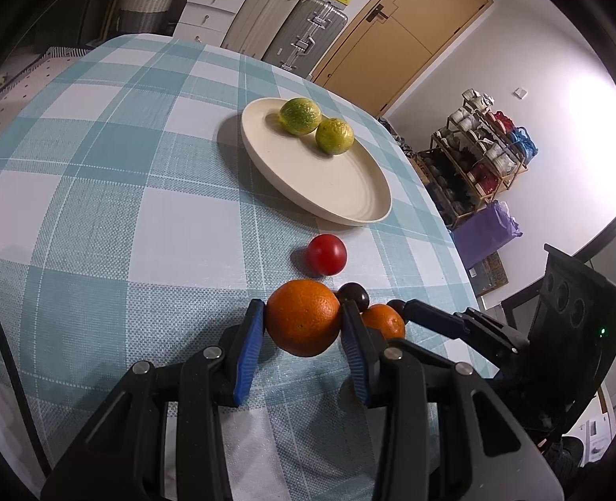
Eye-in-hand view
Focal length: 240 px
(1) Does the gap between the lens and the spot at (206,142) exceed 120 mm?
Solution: Yes.
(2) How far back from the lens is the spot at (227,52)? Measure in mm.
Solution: 394
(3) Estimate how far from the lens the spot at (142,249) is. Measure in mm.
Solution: 141
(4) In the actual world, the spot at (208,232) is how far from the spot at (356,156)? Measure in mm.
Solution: 276
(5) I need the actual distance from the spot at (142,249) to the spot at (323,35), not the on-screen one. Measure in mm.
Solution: 1994
